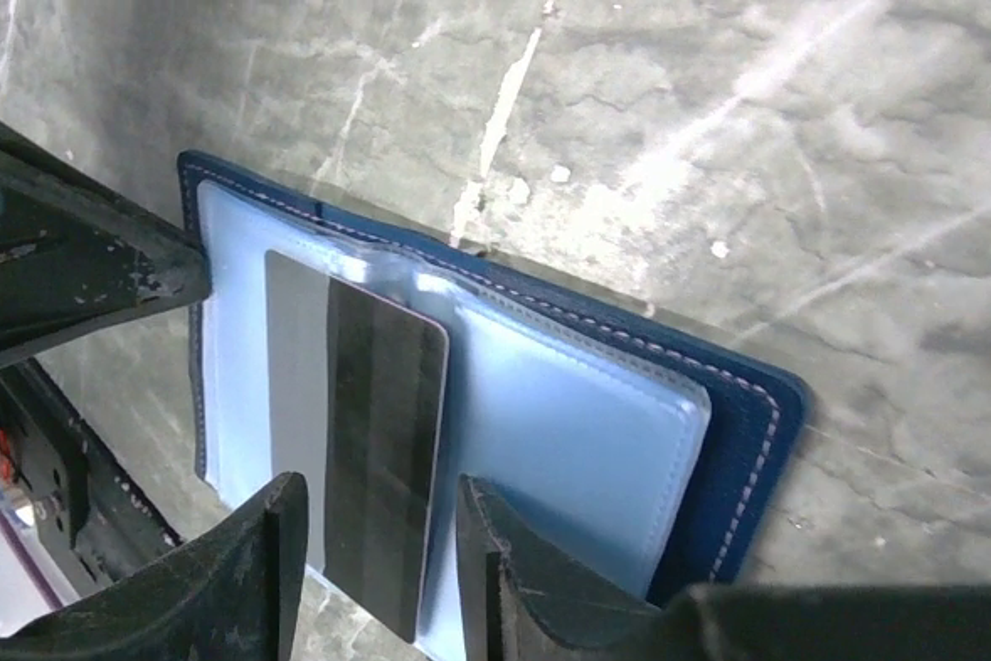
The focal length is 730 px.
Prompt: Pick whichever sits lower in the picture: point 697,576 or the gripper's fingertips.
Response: point 697,576

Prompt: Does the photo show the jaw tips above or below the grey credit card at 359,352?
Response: below

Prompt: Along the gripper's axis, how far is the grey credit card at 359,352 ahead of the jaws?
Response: 2.8 cm

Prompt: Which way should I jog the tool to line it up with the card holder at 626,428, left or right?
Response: right

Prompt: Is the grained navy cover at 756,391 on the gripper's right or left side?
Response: right

